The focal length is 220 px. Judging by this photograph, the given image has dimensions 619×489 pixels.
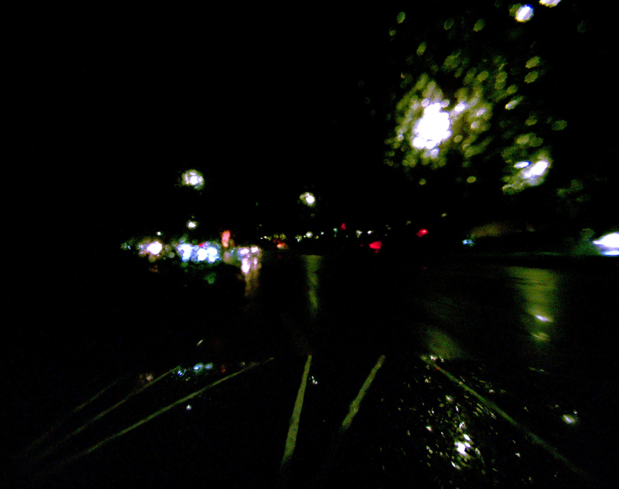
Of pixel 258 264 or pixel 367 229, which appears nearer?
pixel 258 264

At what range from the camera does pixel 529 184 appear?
5666 cm

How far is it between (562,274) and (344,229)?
48.8ft

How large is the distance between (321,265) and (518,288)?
30.5ft

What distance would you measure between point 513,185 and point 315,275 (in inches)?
3210

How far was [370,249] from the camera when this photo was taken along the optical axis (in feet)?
85.5

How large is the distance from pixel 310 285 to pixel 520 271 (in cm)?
915

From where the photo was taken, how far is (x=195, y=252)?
28.2 m

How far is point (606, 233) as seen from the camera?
135ft

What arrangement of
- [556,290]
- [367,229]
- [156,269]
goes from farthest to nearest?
[367,229] > [156,269] > [556,290]

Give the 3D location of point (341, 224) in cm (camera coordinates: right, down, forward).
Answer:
(310, -221, 2182)

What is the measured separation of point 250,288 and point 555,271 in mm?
12651

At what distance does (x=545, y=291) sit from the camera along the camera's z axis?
6.35 meters

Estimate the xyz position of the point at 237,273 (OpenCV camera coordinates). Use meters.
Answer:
(-4.29, 1.53, 12.82)

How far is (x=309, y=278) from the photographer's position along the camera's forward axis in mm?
10053

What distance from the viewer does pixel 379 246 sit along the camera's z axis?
2533 centimetres

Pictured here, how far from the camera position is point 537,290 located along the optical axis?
650cm

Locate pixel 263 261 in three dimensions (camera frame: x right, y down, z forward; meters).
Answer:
(-4.20, 1.28, 19.33)

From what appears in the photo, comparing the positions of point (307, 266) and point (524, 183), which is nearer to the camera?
point (307, 266)

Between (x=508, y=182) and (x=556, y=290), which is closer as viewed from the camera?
(x=556, y=290)

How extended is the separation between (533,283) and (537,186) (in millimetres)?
76008

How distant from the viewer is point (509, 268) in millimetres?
10399

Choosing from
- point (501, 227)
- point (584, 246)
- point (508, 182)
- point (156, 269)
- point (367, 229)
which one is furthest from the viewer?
point (501, 227)
